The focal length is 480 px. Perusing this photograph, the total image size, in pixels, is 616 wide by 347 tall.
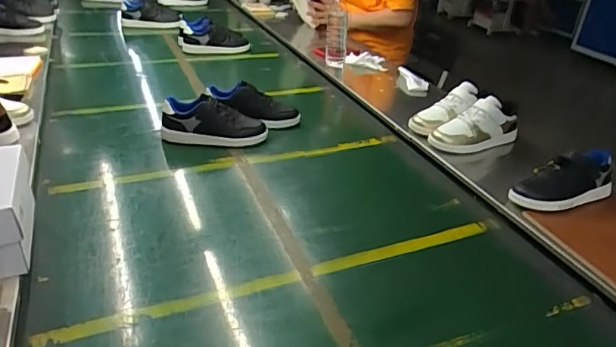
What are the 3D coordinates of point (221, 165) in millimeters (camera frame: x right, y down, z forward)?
(-184, -17, 1016)

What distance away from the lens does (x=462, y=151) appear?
106.1 centimetres

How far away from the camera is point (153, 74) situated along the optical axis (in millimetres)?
1664

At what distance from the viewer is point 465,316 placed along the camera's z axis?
655 mm

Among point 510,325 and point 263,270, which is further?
point 263,270

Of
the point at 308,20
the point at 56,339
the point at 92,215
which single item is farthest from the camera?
the point at 308,20

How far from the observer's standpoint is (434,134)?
1.06 metres

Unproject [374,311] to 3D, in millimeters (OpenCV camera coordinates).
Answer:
(92, 192, 662)

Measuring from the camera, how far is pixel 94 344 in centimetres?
59.1

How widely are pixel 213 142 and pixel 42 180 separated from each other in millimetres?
342

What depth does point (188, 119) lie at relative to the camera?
1044mm

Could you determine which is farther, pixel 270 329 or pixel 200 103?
pixel 200 103

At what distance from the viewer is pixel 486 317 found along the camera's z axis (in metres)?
0.66

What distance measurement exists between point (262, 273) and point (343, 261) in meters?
0.13

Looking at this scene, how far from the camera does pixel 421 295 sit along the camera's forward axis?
2.256ft

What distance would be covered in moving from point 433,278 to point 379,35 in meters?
1.38

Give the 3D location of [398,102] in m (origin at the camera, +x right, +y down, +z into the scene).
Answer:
(0.306, -0.240, 1.603)

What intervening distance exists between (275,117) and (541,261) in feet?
2.15

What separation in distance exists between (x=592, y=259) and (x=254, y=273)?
1.846 ft

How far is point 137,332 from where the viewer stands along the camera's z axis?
2.014 feet

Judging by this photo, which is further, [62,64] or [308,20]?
[308,20]

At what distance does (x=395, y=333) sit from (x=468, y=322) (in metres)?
0.10

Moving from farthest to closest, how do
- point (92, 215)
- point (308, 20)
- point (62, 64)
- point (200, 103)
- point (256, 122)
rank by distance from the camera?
point (308, 20) → point (62, 64) → point (256, 122) → point (200, 103) → point (92, 215)
